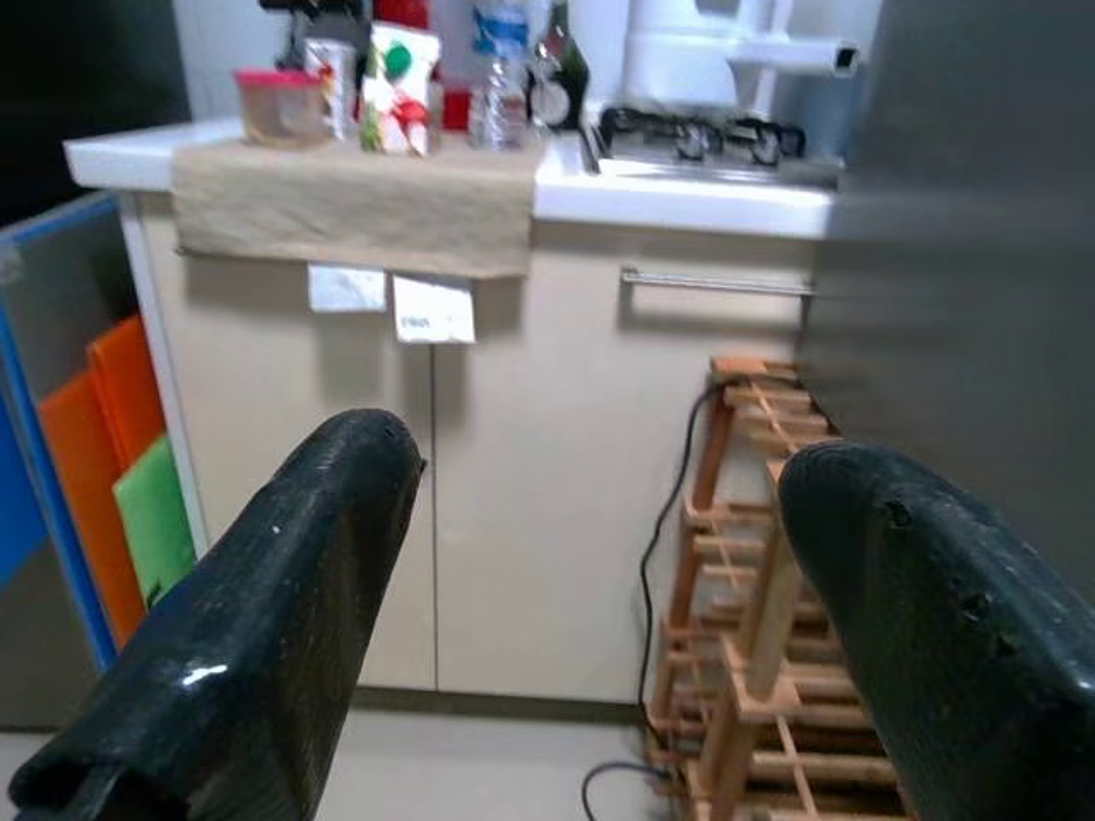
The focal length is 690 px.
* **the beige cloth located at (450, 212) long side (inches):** 12.5
